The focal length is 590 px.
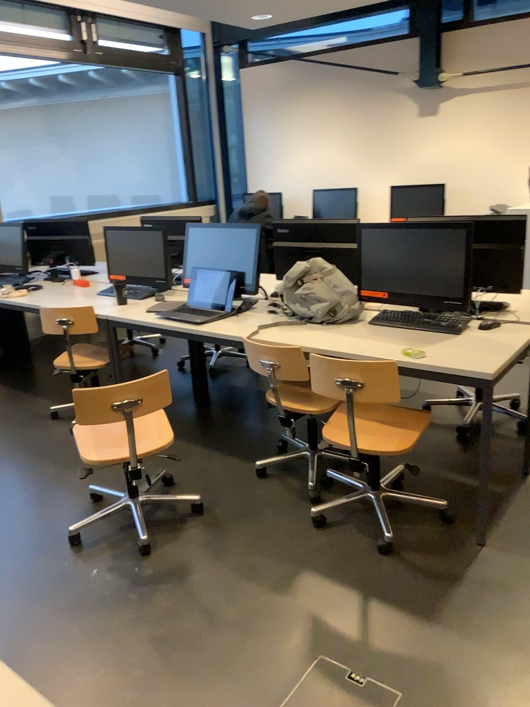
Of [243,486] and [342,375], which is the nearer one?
[342,375]

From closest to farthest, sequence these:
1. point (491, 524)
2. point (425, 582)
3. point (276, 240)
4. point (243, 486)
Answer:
point (425, 582) → point (491, 524) → point (243, 486) → point (276, 240)

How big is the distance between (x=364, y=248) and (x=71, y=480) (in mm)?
1930

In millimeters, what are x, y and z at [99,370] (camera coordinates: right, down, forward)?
(-1003, 148, 3578)

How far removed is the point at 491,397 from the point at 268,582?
1.44 m

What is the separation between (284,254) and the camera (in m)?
3.57

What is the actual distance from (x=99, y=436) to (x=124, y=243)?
6.05 ft

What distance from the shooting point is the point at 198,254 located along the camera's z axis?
3.43 meters

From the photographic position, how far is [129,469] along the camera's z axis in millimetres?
2678

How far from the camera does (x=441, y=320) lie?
275cm

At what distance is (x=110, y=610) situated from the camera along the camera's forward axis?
2107mm

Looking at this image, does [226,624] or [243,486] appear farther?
[243,486]

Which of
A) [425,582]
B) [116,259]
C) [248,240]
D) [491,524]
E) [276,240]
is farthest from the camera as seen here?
[116,259]

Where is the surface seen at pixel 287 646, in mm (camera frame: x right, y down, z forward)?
(75, 974, 1903)

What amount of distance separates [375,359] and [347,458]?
0.84 metres

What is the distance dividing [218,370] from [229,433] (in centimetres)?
106

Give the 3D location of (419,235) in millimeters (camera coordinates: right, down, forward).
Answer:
(711, -507, 2680)

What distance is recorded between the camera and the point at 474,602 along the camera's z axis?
2037 millimetres

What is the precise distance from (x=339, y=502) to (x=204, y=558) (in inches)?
25.3

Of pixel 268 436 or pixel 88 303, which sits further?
pixel 88 303

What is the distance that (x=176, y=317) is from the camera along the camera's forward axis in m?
3.31

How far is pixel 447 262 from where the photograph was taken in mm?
2619

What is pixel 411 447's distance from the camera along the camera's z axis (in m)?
3.06
